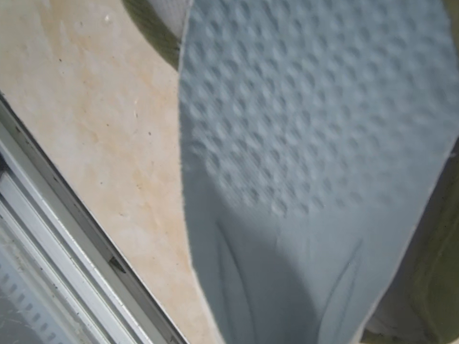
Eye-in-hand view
distance camera the surface at (62, 117)
Give it in centimetres. Digits only. 25.1
distance camera the surface at (5, 21)
Give it in centimetres. Digits only. 25.0
distance camera the surface at (104, 51)
Give it in centimetres. Digits only. 21.6
distance camera the surface at (67, 241)
Give it in centimetres. Digits only. 28.2
distance camera the surface at (36, 311)
Give it in centimetres. Digits only. 32.8
distance camera the surface at (144, 67)
Give it in centimetres. Digits only. 20.5
